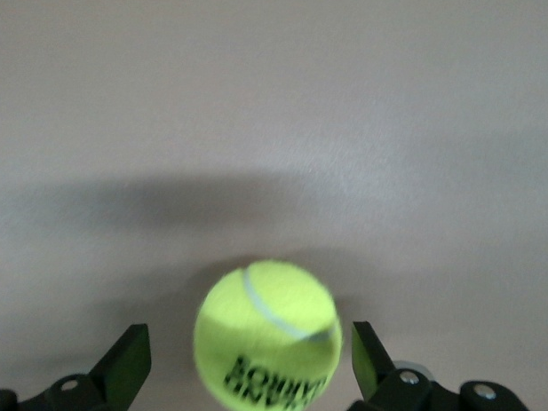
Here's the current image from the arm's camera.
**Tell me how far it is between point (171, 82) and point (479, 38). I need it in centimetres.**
~17.2cm

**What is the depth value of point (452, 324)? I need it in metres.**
Approximately 0.196m.

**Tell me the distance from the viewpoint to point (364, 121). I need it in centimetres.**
Its depth is about 19.1cm.

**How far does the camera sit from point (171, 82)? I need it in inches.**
Looks like 7.4in.

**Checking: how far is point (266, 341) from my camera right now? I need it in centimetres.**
Around 14.1cm.

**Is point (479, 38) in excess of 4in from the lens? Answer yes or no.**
Yes.

